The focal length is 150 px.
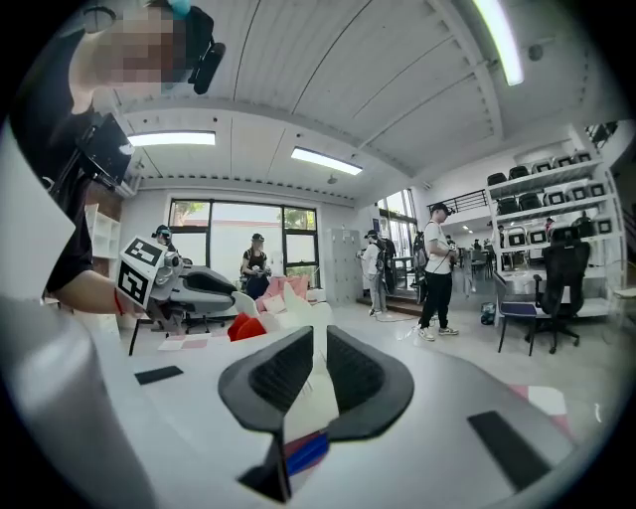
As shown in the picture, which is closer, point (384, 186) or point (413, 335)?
point (413, 335)

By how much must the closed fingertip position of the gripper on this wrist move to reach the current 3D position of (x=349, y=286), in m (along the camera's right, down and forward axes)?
(0.717, 0.767, 3.460)

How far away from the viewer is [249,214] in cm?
333.6

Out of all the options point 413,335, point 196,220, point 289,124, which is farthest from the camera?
point 196,220

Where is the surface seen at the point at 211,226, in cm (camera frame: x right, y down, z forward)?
(-243.5, -60.5, 289.4)

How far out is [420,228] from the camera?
5865mm

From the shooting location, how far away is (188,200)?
2.633 m

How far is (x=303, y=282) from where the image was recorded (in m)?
2.280

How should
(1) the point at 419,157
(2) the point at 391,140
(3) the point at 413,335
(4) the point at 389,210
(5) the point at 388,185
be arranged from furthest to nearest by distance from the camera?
(4) the point at 389,210, (5) the point at 388,185, (1) the point at 419,157, (2) the point at 391,140, (3) the point at 413,335

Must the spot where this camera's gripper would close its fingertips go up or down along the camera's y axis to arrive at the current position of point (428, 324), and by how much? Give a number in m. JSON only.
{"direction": "down", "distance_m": 0.895}

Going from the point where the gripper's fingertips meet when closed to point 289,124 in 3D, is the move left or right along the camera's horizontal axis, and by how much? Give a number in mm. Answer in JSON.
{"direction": "left", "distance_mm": 373}

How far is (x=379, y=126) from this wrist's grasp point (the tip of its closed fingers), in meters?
2.650

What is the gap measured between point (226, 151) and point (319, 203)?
2.554 meters

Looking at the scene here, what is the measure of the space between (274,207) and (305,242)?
1.209 meters

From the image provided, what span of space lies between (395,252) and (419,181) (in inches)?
93.91

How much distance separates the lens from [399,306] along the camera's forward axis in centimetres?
273.8

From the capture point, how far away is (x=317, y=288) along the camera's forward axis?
4042 millimetres

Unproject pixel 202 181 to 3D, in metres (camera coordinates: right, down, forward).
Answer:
(-2.490, -1.517, 2.505)

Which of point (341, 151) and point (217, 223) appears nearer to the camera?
point (341, 151)

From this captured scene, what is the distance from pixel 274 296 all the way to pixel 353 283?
216.7 centimetres

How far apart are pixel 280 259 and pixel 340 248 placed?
139.8 centimetres

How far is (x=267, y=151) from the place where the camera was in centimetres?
216.4

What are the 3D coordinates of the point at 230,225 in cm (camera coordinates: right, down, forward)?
(-206.6, -64.3, 310.7)

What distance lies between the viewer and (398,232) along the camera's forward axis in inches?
215.56

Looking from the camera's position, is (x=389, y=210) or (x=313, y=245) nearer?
(x=313, y=245)

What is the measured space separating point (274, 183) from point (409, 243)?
18.171 feet

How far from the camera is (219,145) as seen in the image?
1.791 metres
